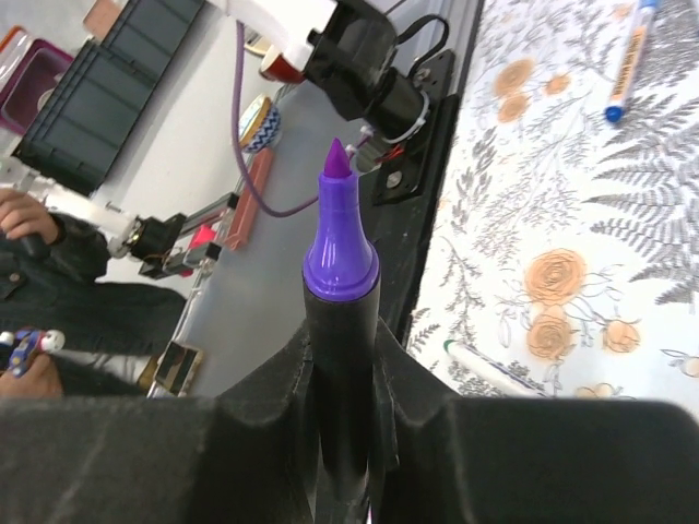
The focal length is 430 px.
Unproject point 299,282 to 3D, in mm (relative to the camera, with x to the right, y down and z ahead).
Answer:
(-61, 19, 525)

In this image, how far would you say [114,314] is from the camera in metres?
1.159

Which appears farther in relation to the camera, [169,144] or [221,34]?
[221,34]

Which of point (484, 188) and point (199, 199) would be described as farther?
point (199, 199)

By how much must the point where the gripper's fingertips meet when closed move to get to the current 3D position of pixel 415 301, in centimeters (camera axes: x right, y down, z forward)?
(5.7, 1.1, 21.6)

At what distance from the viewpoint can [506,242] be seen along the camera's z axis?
317mm

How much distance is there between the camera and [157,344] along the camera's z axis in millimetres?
1178

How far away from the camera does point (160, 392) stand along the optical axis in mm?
694

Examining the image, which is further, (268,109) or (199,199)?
(199,199)

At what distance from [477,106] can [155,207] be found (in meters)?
2.050

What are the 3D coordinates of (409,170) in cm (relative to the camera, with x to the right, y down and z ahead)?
(6.1, -9.9, 44.3)

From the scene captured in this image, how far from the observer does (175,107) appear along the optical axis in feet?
7.295

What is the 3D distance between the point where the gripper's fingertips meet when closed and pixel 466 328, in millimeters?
184

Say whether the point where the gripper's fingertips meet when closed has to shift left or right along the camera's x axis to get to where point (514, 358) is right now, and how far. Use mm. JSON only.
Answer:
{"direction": "right", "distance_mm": 106}

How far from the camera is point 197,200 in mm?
2240

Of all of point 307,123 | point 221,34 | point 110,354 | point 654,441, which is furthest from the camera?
point 221,34

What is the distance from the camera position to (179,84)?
2.247 m

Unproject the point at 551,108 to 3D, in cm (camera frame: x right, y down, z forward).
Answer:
(16.1, -12.7, 34.1)

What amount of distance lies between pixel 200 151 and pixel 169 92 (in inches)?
13.03

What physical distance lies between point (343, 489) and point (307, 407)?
63 mm

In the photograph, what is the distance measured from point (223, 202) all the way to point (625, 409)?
864 mm

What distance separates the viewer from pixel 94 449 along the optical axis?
0.107 ft

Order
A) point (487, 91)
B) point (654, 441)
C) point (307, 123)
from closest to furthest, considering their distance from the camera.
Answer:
point (654, 441), point (487, 91), point (307, 123)

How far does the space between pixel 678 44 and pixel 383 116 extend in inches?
9.57

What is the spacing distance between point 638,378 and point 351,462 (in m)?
0.176

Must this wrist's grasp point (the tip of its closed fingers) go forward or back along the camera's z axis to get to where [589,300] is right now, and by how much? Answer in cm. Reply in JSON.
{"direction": "forward", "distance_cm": 10.4}

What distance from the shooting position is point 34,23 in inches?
74.35
